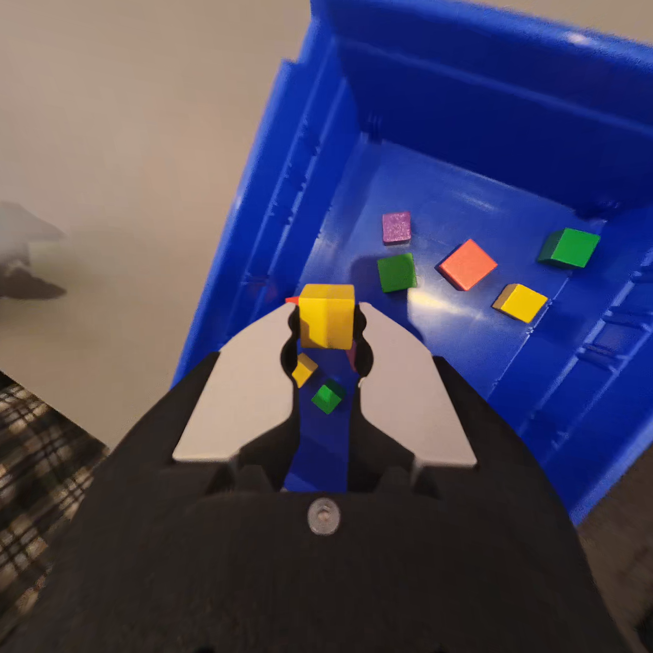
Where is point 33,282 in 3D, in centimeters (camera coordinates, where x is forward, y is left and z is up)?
(33.8, 36.1, 5.5)

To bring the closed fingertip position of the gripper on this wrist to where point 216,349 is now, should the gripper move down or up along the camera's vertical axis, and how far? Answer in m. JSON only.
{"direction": "down", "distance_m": 0.025}

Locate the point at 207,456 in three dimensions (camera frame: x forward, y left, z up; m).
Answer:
(0.062, 0.027, -0.029)

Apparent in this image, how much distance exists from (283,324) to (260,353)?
1.9 cm

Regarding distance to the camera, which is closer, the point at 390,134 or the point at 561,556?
the point at 561,556

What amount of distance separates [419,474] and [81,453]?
0.520 meters

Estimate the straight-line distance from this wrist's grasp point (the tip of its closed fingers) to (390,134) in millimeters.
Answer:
152

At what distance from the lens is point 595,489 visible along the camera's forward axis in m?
0.118

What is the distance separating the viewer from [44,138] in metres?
0.303

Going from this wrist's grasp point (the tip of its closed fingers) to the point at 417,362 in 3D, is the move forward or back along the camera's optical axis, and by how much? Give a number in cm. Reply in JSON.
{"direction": "back", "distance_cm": 5.3}

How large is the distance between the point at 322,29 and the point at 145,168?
0.228 m

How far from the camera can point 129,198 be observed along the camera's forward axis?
11.21 inches

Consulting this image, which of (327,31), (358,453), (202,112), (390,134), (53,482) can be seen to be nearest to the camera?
(358,453)

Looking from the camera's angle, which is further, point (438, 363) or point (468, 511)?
point (438, 363)

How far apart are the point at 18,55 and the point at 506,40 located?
481 mm

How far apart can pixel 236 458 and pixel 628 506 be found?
1.337 m

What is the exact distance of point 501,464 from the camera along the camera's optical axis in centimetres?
6.2

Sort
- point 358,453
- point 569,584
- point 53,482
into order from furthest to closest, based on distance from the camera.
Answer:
point 53,482
point 358,453
point 569,584

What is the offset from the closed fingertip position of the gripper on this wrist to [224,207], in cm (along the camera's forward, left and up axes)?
(11.5, 9.6, 10.3)

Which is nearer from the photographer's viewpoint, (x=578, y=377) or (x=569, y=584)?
(x=569, y=584)

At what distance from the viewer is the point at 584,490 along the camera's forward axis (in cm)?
12.2

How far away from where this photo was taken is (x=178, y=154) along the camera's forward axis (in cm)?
26.3

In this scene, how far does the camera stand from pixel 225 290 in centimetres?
16.7

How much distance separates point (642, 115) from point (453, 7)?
89 millimetres

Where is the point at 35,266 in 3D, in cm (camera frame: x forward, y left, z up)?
(33.4, 35.4, 7.3)

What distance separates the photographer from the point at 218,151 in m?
0.252

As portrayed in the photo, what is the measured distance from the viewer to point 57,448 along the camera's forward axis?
1.242 ft
